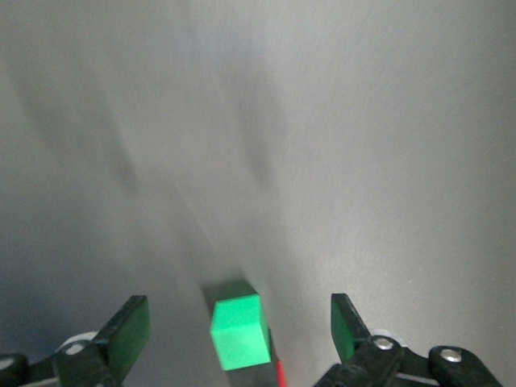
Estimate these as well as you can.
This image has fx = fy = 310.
Query: Side offset from my fingertips to the green cube seen at (238, 330)?
Result: From here, 0.4 centimeters to the left.
Query: Up or down, and how much, to bring the fingers in line with the green cube seen at (238, 330) in the wrist camera picture?
Result: 2.9 centimeters down in the wrist view.
Query: find the forward offset of the green cube seen at (238, 330) from the fingertips along the tool axis
Result: That'd be 3.9 centimeters.
